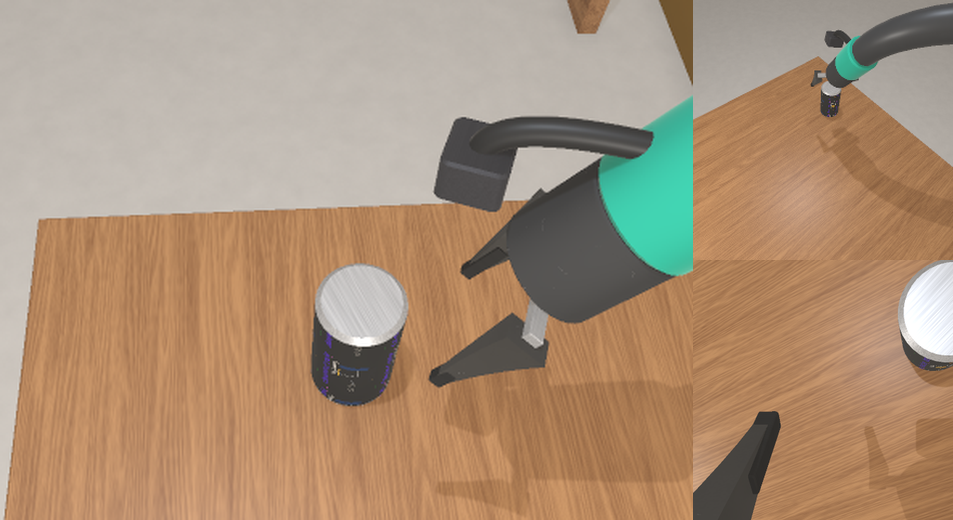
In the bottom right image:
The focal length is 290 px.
the surface at [915, 500]/the can at pixel [949, 313] closer to camera - the can at pixel [949, 313]
camera range to the surface at [926, 408] - 12 inches
the surface at [809, 394] camera range - 13 inches
more distant: the surface at [754, 403] or the surface at [894, 414] - the surface at [754, 403]
viewer distance to the surface at [833, 279] - 13 inches
estimated depth of the surface at [780, 268] - 13 inches
